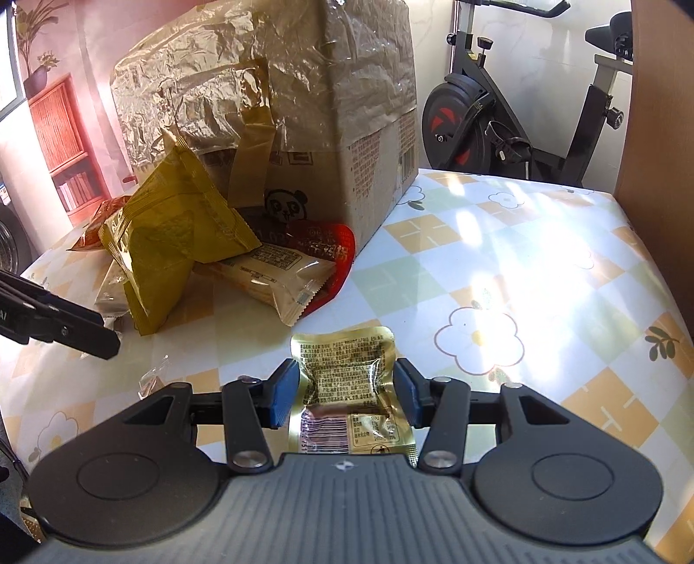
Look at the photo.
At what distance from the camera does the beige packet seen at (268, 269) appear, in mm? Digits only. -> 221
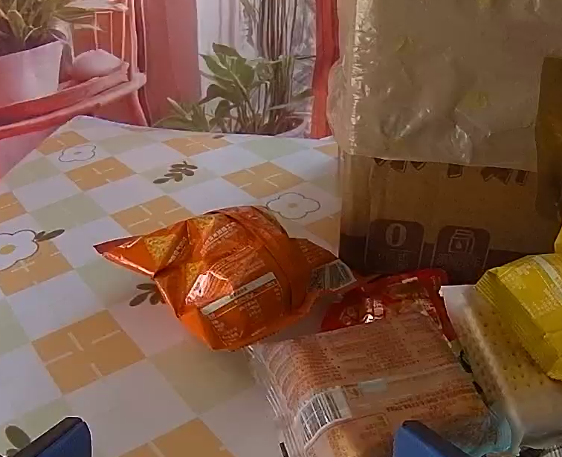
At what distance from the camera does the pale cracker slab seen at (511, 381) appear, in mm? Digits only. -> 254
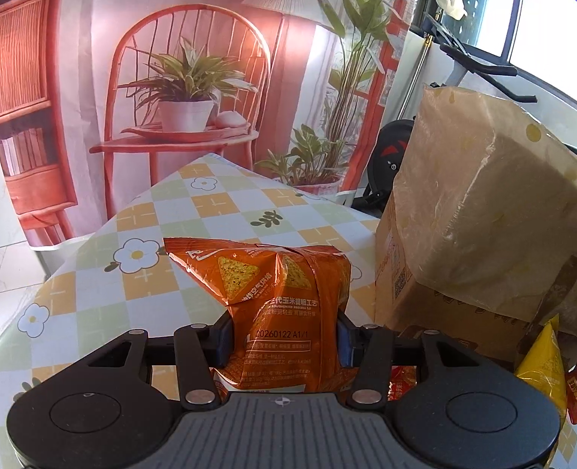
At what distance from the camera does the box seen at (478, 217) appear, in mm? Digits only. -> 144
